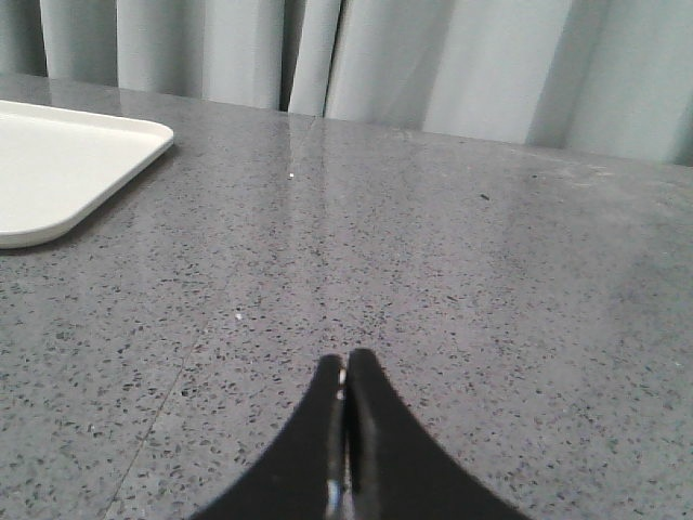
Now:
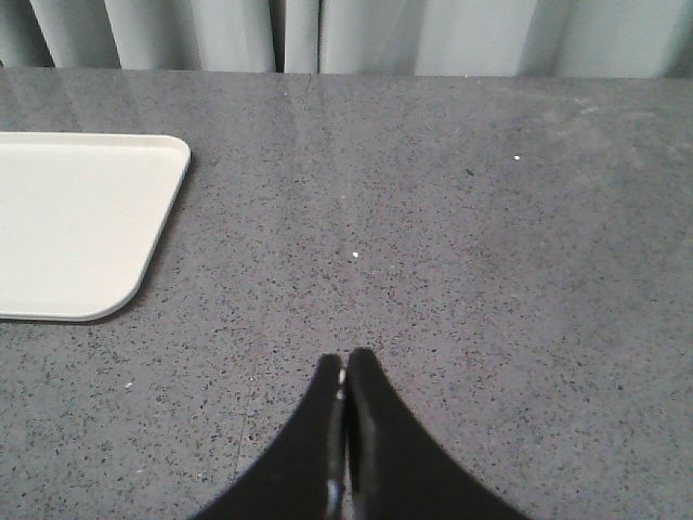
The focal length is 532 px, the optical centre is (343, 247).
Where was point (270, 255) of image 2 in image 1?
[248, 226]
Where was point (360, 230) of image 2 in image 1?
[359, 222]
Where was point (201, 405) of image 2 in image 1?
[120, 349]
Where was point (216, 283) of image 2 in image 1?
[174, 240]
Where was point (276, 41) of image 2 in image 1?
[284, 83]
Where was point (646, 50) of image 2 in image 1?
[657, 135]
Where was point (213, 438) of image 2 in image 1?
[127, 386]
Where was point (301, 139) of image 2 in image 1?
[299, 152]
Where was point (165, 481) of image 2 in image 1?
[33, 429]
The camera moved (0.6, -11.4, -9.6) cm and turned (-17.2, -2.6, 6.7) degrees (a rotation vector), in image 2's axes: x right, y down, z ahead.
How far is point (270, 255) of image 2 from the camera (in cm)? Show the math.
Match in image 1: (248, 226)
Lens distortion: small
Corrected for the turn = (248, 226) rotated by (17.2, 2.6, -6.7) degrees = (257, 71)
Parallax in y = 71 - 255 = -184 px
Pixels from centre = 71 - 247 = -176 px
Depth = (focal length * move down - pixels from centre * move ahead) / parallax = (532 * (-11.4) - (-176) * (-9.6)) / (-184) = (-6064.8 - 1689.6) / (-184) = -7754.4 / (-184) = 42.1 cm
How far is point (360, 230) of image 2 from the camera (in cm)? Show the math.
Match in image 1: (359, 222)
Lens distortion: small
Corrected for the turn = (359, 222) rotated by (17.2, 2.6, -6.7) degrees = (372, 51)
Parallax in y = 51 - 230 = -179 px
Pixels from centre = 51 - 247 = -196 px
Depth = (focal length * move down - pixels from centre * move ahead) / parallax = (532 * (-11.4) - (-196) * (-9.6)) / (-179) = (-6064.8 - 1881.6) / (-179) = -7946.4 / (-179) = 44.4 cm
